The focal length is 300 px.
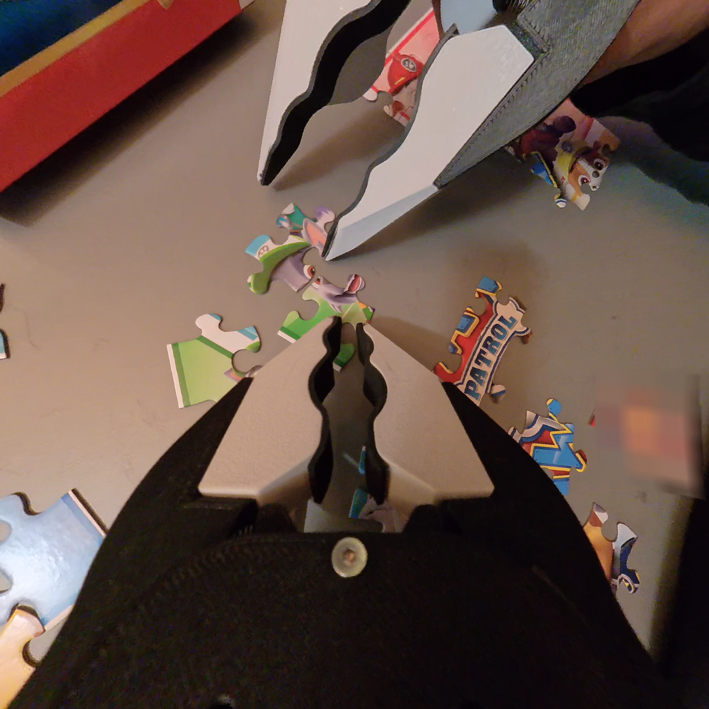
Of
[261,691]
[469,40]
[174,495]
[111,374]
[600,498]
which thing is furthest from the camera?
[600,498]

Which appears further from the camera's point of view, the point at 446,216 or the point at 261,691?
the point at 446,216

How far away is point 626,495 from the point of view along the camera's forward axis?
0.172 metres

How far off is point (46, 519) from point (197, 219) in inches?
5.60

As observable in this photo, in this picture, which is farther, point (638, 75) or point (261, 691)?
point (638, 75)

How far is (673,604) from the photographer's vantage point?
16.6 centimetres

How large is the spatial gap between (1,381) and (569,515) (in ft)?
0.650

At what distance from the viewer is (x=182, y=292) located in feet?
0.465

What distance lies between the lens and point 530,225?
0.191 m

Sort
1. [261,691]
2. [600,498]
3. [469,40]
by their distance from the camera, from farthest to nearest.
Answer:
[600,498], [469,40], [261,691]

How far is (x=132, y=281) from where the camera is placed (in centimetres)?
13.8

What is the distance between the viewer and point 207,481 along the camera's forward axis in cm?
6.6

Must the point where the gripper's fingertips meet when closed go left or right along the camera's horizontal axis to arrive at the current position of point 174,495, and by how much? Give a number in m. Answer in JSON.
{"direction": "left", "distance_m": 0.038}

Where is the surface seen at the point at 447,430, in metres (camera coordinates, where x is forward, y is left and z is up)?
(0.079, -0.025, -0.020)

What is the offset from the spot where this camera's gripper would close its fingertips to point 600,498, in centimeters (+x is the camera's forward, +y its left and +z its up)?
(1.5, -13.9, -9.6)

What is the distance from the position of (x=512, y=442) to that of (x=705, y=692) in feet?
0.739

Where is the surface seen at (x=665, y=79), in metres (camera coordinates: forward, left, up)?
(0.138, -0.144, 0.127)

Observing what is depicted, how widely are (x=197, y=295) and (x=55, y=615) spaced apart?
0.446 ft

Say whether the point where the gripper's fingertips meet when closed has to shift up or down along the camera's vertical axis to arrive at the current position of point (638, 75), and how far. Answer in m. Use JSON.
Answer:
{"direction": "up", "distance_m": 0.117}

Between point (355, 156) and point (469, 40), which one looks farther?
point (355, 156)

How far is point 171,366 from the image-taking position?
135 millimetres

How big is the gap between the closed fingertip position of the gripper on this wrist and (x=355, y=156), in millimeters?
104

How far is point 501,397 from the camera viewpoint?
16.7 centimetres

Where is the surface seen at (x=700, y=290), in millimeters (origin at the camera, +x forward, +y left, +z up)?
(212, -246, 46)

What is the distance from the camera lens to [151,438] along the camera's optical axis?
0.129 m

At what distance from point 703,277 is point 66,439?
1.285 ft

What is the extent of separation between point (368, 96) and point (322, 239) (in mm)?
101
